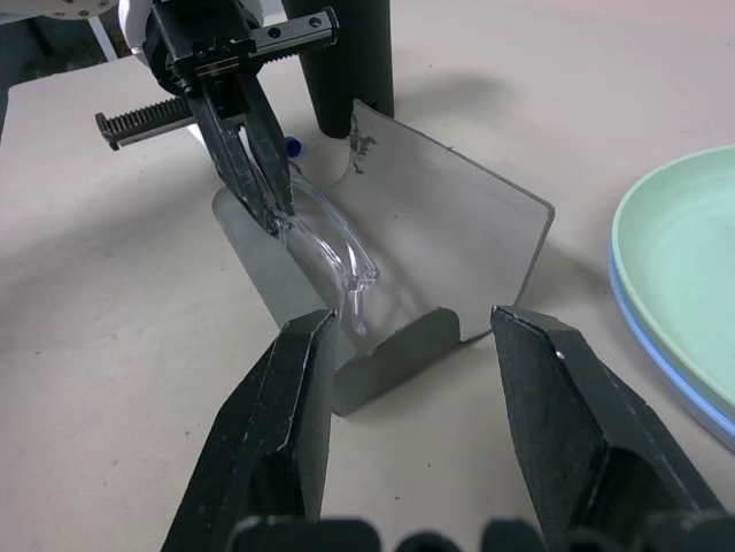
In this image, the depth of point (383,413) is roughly 16.2 centimetres.
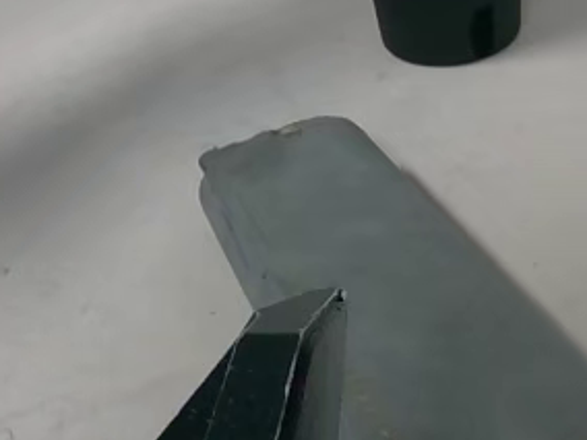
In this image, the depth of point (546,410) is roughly 14.9 centimetres.
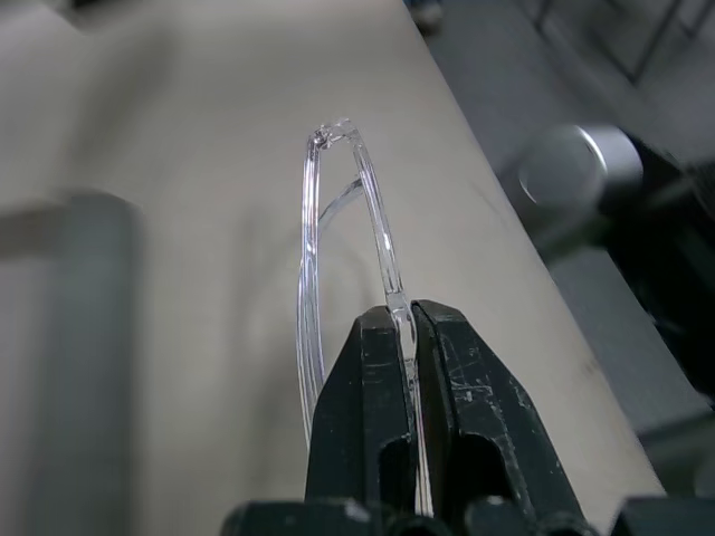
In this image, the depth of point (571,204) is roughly 35.8 centimetres.
